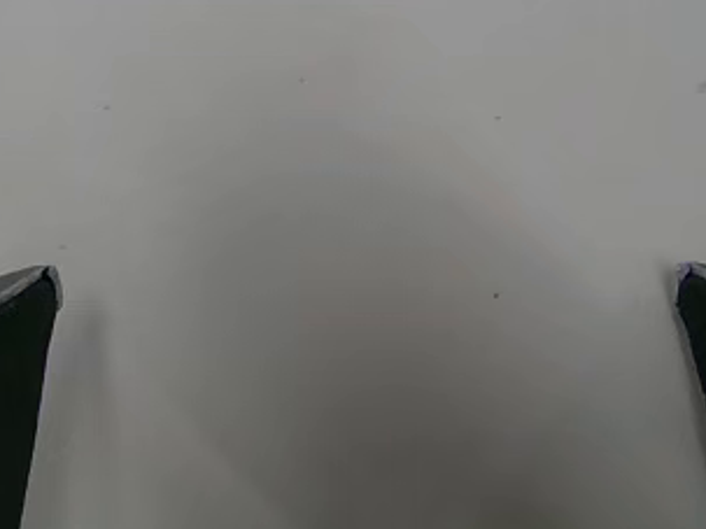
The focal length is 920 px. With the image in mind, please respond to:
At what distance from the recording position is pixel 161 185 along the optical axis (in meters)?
0.132

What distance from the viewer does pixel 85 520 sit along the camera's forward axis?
0.352ft

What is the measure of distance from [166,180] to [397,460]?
0.177 ft

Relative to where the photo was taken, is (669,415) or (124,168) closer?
(669,415)

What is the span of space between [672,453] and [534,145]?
44 millimetres

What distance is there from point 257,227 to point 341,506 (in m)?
0.040

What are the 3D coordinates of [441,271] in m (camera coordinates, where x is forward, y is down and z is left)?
(0.116, 0.001, -0.011)

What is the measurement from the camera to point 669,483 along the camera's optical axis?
0.098 metres

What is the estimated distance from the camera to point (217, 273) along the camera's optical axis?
0.122 m

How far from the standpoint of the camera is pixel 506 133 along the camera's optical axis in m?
0.125

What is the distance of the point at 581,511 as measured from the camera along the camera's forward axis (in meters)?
0.099

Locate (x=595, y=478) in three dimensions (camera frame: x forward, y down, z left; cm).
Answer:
(9.9, 2.2, -2.5)

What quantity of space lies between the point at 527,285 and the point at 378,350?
20 millimetres

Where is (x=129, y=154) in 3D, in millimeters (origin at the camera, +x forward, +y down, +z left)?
(136, -16, 34)

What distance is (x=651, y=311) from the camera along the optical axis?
10.9cm

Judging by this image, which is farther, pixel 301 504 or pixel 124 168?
pixel 124 168

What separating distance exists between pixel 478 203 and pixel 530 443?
1.27 inches

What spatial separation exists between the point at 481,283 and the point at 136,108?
62 millimetres

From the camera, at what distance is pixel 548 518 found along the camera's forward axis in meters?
0.099

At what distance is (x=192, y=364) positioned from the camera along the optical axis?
11.5 cm
